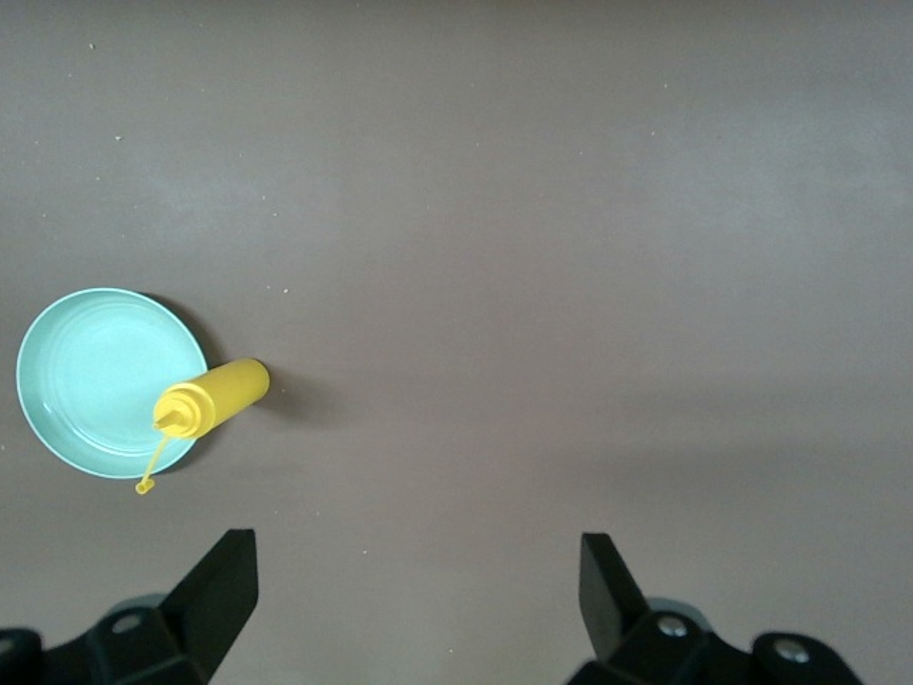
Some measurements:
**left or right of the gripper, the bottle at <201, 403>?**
left

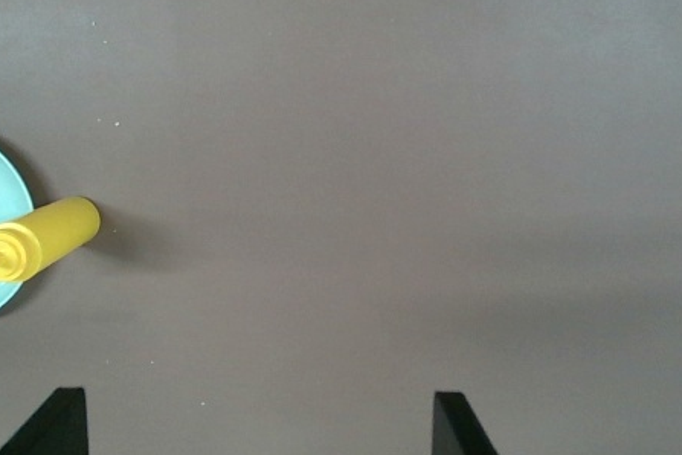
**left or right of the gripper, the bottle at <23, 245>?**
left

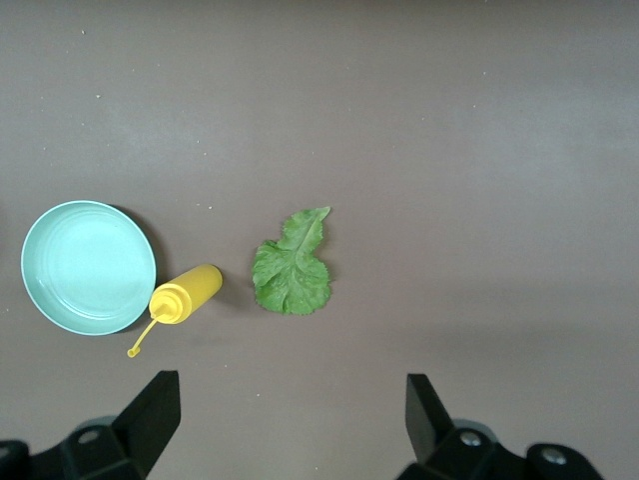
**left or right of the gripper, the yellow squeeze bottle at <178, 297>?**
left

